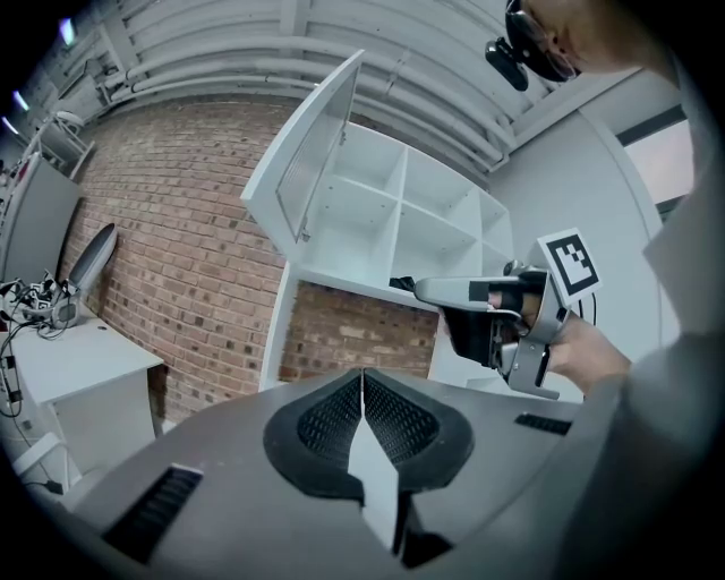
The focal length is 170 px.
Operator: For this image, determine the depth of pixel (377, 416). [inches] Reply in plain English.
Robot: The depth of pixel (377, 416) is 3.5 inches.
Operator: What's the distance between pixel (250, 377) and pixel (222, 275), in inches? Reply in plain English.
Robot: Taking depth into account, pixel (250, 377) and pixel (222, 275) are 18.7 inches apart.
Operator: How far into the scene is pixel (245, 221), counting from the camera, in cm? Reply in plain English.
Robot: The range from the camera to pixel (245, 221) is 68.7 centimetres.
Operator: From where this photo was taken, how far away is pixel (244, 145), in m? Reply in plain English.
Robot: In this image, the depth of pixel (244, 145) is roughly 0.704 metres.
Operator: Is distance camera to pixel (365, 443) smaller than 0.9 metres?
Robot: Yes
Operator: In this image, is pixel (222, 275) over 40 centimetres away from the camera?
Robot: Yes
